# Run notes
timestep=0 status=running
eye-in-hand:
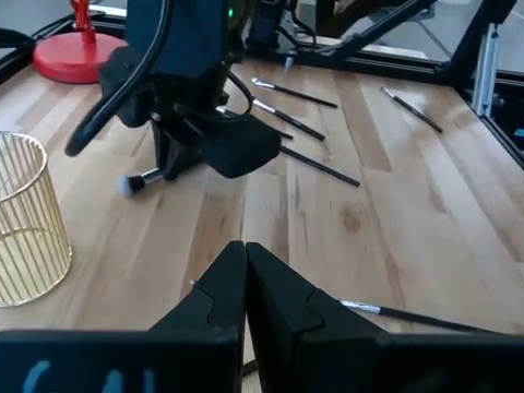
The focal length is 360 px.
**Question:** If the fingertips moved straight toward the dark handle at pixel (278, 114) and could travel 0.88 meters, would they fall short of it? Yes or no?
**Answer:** no

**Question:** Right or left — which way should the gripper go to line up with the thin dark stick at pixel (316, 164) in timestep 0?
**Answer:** right

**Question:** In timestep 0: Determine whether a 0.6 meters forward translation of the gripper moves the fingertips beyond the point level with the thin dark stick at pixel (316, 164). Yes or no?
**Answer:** yes

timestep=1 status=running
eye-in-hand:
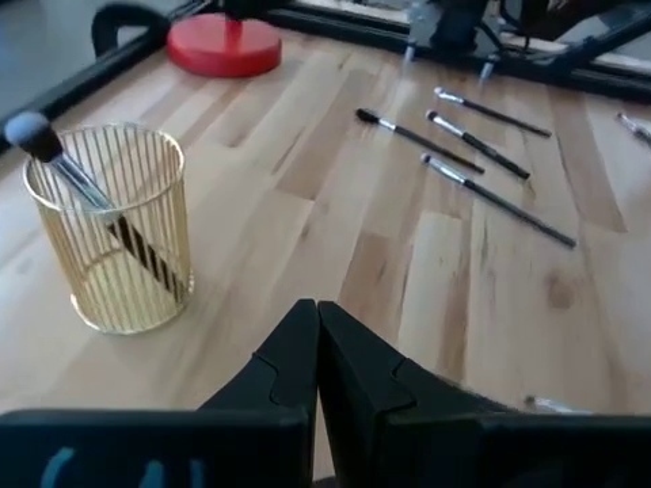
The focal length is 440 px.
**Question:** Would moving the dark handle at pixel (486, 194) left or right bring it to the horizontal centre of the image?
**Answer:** left

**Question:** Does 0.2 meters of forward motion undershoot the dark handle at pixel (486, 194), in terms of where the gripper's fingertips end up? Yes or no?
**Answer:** yes

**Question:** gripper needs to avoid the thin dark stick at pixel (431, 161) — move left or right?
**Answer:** left

